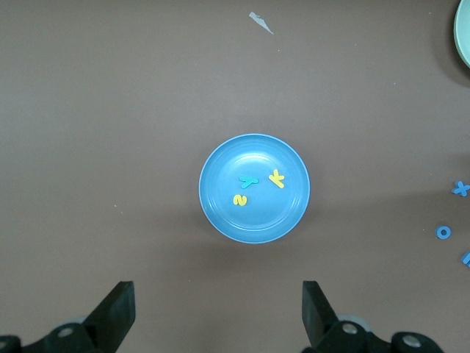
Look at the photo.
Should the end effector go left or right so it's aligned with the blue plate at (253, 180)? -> right
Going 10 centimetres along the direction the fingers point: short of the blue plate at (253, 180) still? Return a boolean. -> True
